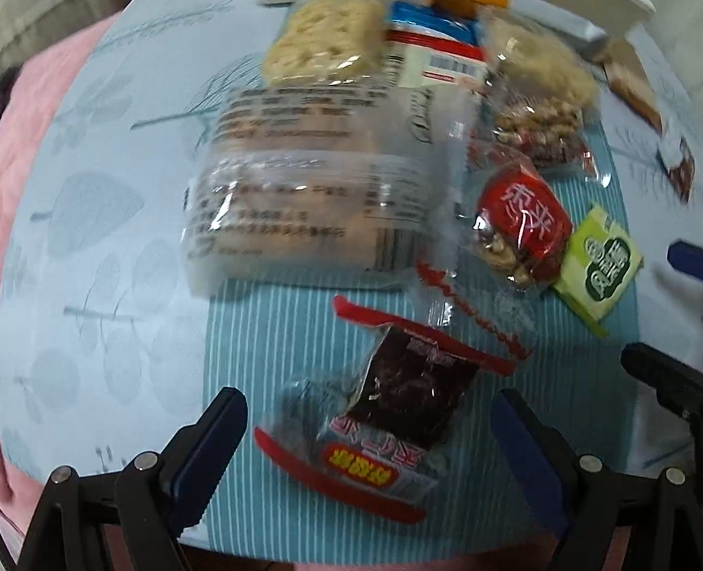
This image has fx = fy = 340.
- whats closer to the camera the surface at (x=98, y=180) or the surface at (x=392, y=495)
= surface at (x=392, y=495)
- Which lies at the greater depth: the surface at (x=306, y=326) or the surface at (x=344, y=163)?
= surface at (x=306, y=326)
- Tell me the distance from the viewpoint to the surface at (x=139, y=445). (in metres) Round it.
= 0.13
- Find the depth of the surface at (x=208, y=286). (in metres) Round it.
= 0.13
